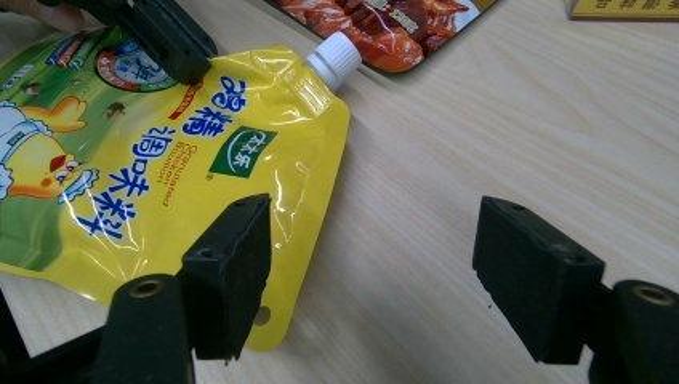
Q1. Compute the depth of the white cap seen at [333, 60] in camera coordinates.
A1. 17 centimetres

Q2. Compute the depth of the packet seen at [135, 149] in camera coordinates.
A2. 16 centimetres

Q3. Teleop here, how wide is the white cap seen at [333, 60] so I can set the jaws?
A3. 2 centimetres

